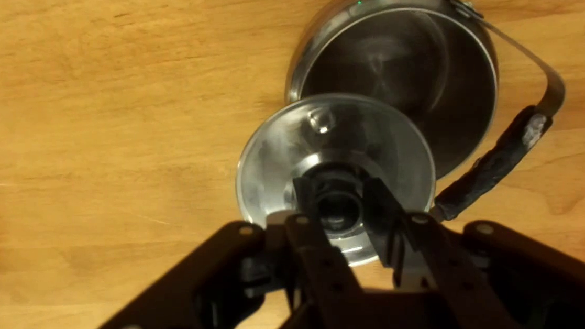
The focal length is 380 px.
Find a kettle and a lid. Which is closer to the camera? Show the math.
Kettle: pixel (398, 61), depth ≈ 23.9 cm
Lid: pixel (273, 154), depth ≈ 18.0 cm
Comparison: 18.0 < 23.9
Closer: lid
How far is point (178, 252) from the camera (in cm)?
35.0
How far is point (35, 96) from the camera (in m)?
0.29
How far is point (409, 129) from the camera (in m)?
0.17
